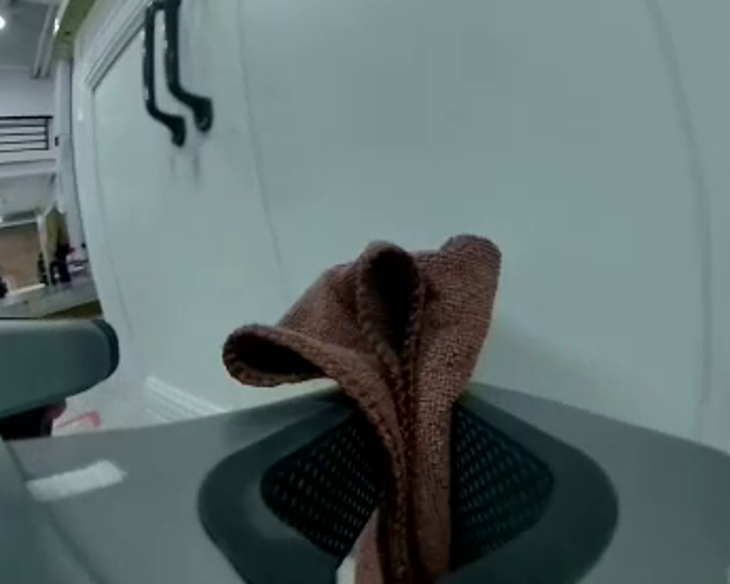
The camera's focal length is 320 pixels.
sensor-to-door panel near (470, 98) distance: 3.7 inches
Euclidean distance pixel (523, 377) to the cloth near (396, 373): 2.3 inches
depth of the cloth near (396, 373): 3.6 inches
